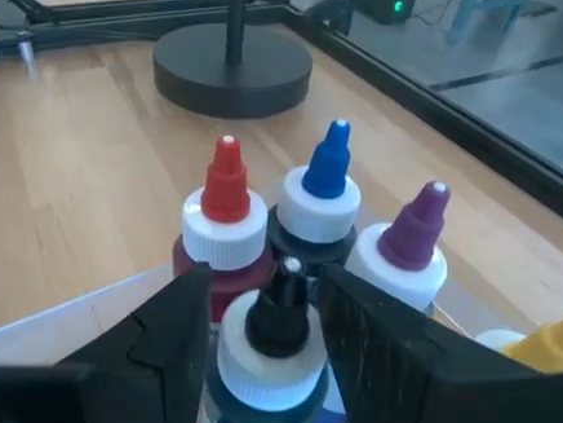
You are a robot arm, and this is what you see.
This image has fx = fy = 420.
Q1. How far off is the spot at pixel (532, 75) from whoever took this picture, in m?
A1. 2.652

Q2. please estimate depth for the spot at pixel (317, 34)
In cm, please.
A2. 51.1

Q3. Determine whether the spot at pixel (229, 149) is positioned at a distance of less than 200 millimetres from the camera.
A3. yes

